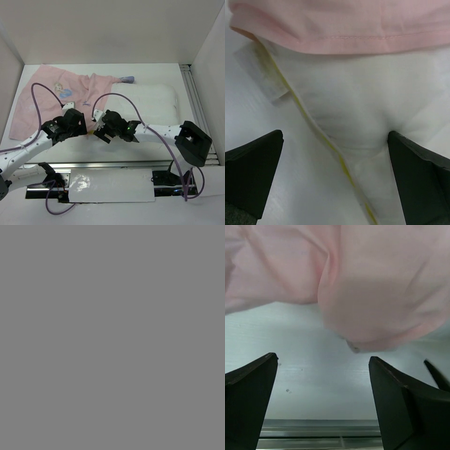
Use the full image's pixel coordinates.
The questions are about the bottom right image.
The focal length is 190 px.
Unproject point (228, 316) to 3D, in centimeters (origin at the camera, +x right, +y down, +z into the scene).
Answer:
(-13.1, -2.5, 22.1)

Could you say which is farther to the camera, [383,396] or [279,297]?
[279,297]

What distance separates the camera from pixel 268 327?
0.23 m

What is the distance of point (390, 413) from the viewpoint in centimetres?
9.7

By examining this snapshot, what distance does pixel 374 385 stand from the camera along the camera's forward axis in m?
0.13

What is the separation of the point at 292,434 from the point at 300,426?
0.054ft

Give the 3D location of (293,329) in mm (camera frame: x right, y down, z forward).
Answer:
(-56, -10, 237)

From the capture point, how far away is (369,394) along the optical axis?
27.5 cm

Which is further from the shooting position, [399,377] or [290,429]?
[290,429]

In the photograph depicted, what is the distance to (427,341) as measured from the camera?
27.3 centimetres

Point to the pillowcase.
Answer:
(383, 283)

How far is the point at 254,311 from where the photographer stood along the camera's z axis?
22.5cm

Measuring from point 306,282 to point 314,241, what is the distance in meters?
0.05

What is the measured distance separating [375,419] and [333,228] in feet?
0.87

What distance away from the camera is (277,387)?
24.9 cm

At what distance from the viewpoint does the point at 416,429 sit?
6.8 cm

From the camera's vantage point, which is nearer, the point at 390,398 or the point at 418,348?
the point at 390,398

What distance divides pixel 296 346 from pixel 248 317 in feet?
0.22
